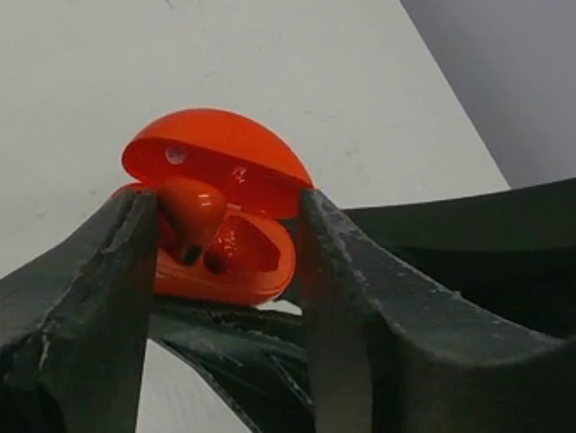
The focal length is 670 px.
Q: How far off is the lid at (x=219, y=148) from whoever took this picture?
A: 15.4 centimetres
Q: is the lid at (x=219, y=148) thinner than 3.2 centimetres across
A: Yep
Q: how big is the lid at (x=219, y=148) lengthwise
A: 4.2 centimetres
